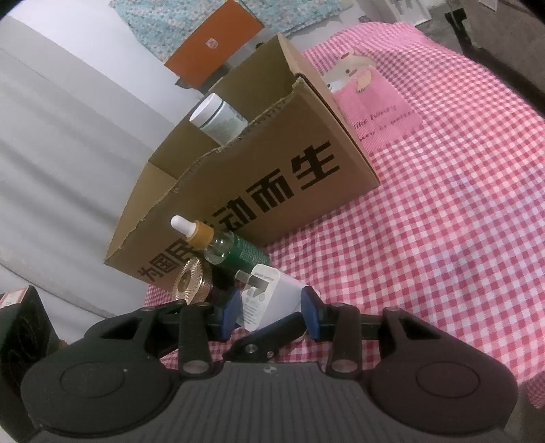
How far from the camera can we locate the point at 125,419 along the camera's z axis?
35mm

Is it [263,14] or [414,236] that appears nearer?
[414,236]

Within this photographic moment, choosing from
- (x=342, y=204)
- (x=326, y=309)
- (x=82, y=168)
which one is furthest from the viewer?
(x=82, y=168)

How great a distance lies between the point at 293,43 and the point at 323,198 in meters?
1.625

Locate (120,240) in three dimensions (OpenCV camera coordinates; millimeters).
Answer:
(-196, 10, 288)

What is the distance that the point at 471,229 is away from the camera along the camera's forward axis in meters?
0.118

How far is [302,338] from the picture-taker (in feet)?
0.541

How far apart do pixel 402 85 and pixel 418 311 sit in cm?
22.2

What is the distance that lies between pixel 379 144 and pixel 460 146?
0.073 metres

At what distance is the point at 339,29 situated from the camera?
1189 millimetres

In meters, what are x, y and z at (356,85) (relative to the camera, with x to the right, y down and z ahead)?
(0.104, -0.181, 0.263)

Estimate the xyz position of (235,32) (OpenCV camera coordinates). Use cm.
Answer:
(-14.9, -81.0, 78.9)

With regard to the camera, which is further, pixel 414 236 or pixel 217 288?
pixel 217 288

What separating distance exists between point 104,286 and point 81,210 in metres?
0.380

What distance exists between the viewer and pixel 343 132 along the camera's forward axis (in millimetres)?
143

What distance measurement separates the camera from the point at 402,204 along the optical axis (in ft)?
0.526

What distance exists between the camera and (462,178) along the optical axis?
134mm

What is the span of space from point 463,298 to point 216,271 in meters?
0.201

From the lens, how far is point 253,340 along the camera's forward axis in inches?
4.50

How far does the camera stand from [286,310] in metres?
0.135

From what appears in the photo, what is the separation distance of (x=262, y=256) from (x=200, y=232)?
0.196ft

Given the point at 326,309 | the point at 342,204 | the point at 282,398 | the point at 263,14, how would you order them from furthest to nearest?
the point at 263,14, the point at 342,204, the point at 326,309, the point at 282,398

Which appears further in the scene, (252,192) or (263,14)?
(263,14)
